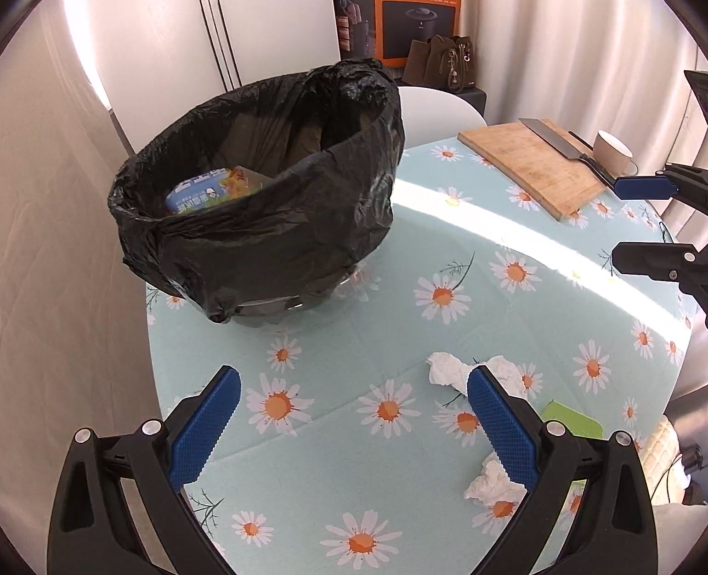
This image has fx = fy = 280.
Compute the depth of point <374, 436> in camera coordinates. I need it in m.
Its depth is about 0.23 m.
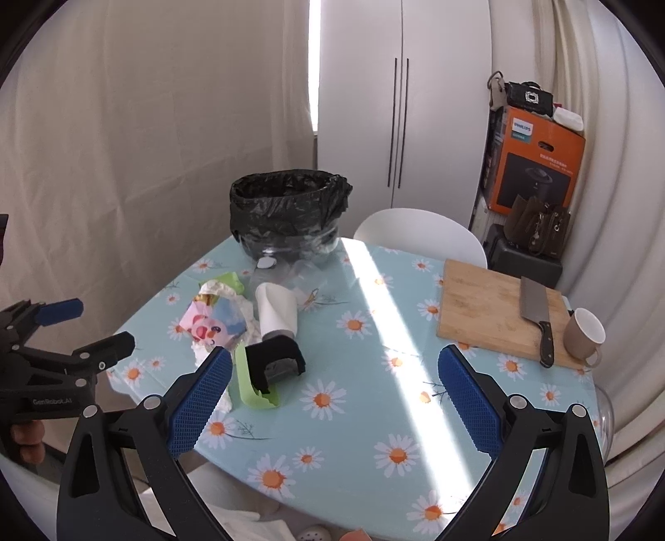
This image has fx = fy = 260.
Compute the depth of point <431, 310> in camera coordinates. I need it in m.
Its depth is about 0.47 m.
